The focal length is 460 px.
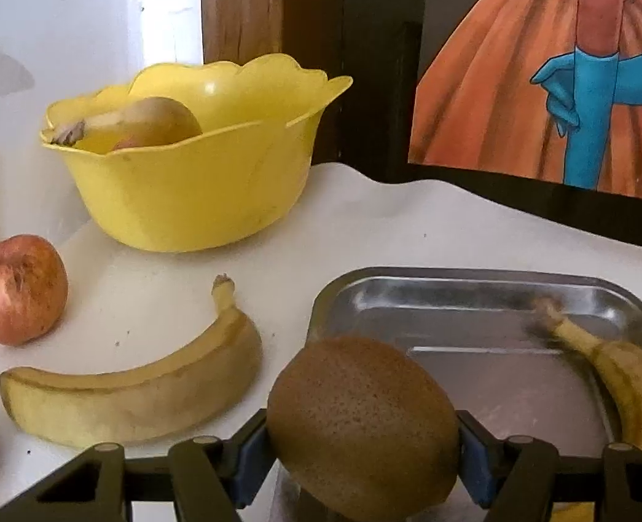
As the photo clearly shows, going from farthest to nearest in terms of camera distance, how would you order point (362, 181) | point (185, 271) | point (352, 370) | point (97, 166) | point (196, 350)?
point (362, 181) > point (185, 271) > point (97, 166) > point (196, 350) > point (352, 370)

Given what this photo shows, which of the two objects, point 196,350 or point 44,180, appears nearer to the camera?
point 196,350

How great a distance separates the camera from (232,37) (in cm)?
36.7

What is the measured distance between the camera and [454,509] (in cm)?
15.6

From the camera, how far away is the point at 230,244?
0.31 meters

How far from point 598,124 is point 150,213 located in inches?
23.93

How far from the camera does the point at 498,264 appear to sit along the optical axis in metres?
0.29

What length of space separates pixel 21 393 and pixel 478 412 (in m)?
0.22

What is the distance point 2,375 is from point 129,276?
0.11 meters

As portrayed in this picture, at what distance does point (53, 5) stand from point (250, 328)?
0.956ft

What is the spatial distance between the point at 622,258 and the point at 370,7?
0.42 m

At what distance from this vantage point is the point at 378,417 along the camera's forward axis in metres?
0.11

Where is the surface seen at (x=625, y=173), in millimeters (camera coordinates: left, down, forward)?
(-470, -152, 588)

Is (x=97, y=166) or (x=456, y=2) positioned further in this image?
(x=456, y=2)

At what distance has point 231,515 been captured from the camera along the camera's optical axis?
0.07m

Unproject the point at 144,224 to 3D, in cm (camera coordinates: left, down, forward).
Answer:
(10.7, -2.4, 26.1)

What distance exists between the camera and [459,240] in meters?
0.32

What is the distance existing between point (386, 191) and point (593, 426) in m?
0.25

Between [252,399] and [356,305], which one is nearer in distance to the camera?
[252,399]

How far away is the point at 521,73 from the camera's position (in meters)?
0.54

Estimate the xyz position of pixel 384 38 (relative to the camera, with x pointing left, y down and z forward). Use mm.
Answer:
(-76, -292, 541)

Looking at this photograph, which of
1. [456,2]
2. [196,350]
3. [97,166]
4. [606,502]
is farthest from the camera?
[456,2]

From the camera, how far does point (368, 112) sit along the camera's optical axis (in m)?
0.61
